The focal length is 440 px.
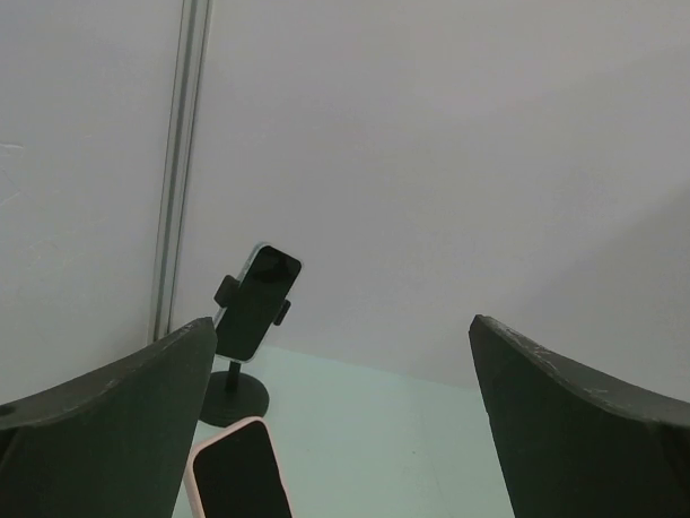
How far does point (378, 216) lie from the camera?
0.725 metres

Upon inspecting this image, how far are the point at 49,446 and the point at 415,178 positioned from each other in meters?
0.674

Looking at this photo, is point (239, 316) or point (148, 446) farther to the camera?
point (239, 316)

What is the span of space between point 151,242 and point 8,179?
0.318 m

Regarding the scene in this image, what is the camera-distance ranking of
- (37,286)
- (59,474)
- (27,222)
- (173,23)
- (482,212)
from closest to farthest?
1. (59,474)
2. (27,222)
3. (37,286)
4. (173,23)
5. (482,212)

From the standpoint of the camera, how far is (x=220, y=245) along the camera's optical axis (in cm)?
75.1

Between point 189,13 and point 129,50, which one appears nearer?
point 129,50

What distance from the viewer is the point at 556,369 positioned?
3.65 inches

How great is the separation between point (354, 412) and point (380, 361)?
0.484ft

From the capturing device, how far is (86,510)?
0.077 metres

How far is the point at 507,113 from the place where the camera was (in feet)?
2.201

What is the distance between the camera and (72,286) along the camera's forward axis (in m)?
0.511

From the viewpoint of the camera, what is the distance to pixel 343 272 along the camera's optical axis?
756 millimetres

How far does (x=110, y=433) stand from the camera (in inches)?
3.31

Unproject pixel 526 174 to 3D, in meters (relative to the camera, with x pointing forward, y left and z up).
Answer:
(0.697, -0.288, 0.133)

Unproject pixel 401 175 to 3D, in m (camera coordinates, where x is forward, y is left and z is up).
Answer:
(0.704, -0.090, 0.132)

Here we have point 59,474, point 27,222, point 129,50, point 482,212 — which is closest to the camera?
point 59,474

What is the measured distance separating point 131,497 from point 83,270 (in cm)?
51.1

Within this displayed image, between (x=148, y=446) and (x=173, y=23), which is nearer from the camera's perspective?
(x=148, y=446)

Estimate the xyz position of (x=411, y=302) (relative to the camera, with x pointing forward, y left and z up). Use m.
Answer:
(0.768, -0.116, -0.076)

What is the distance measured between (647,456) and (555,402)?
1.04 inches

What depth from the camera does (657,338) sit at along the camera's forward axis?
2.532 feet

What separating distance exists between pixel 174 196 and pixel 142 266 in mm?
121
